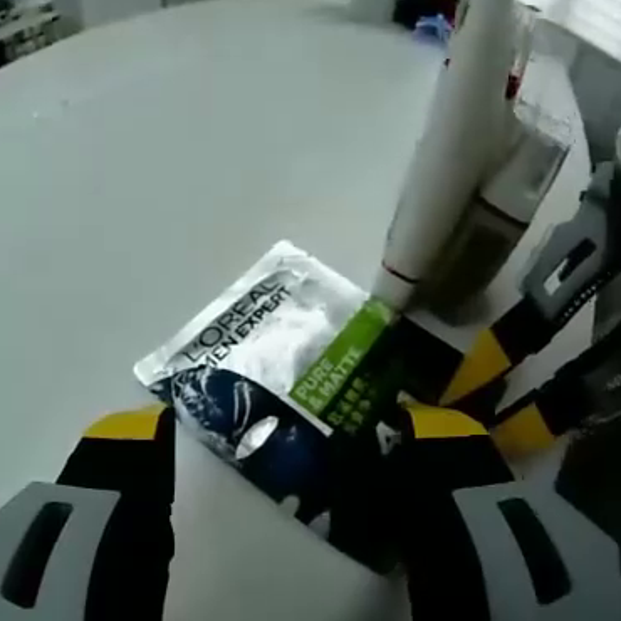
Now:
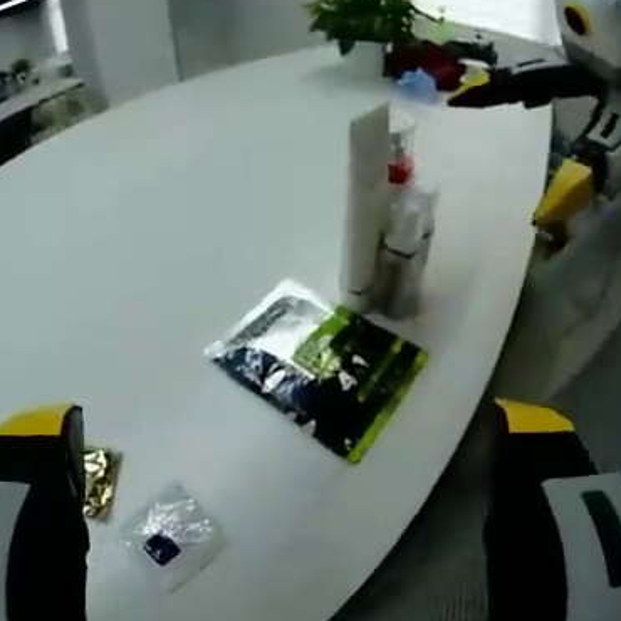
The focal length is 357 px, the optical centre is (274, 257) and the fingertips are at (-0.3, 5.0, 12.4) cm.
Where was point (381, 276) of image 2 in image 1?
[452, 252]
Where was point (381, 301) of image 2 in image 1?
[439, 292]
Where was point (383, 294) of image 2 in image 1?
[447, 282]
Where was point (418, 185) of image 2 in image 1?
[546, 108]
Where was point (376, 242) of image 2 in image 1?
[467, 195]
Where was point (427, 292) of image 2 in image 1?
[509, 285]
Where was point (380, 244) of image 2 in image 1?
[472, 198]
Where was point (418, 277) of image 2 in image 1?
[502, 261]
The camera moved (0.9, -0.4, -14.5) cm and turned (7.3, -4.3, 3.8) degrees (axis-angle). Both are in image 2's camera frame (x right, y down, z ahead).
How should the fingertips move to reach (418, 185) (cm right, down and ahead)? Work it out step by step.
In image 1: (546, 108)
Lens distortion: too large to triangulate
Depth: about 26.4 cm
Right of the camera: about 11.5 cm
Down from the camera: about -5.8 cm
From the fingertips = (right, down, depth) - fingertips = (11.5, -5.8, 26.4) - (-0.3, 5.0, 12.4) = (11.8, -10.8, 14.0) cm
Between the fingers? no
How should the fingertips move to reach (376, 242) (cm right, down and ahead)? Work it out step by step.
In image 1: (467, 195)
Lens distortion: too large to triangulate
Depth: about 26.8 cm
Right of the camera: about 7.9 cm
Down from the camera: about -1.2 cm
From the fingertips = (right, down, depth) - fingertips = (7.9, -1.2, 26.8) - (-0.3, 5.0, 12.4) = (8.2, -6.2, 14.4) cm
Between the fingers? no
